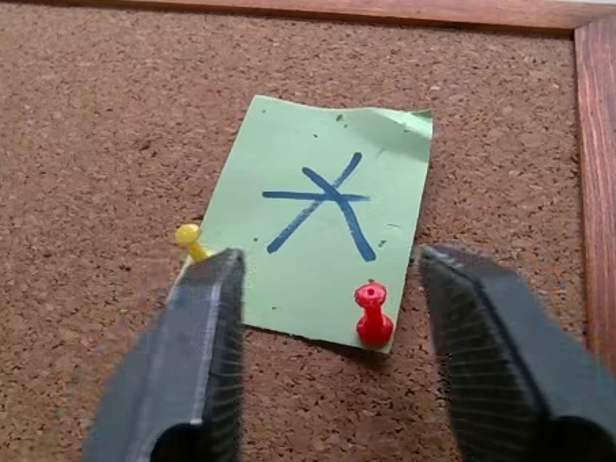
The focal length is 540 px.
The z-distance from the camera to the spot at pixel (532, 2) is 190 millimeters.
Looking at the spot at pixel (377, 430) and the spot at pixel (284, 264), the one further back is the spot at pixel (284, 264).
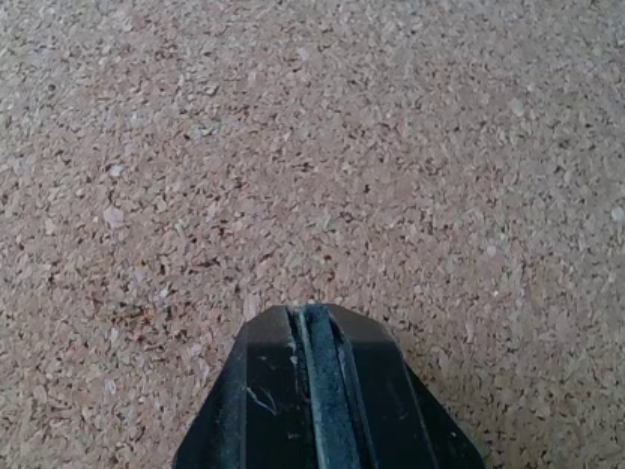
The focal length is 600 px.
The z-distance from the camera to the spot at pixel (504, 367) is 108 millimeters.
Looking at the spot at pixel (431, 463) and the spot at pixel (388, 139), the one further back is the spot at pixel (388, 139).
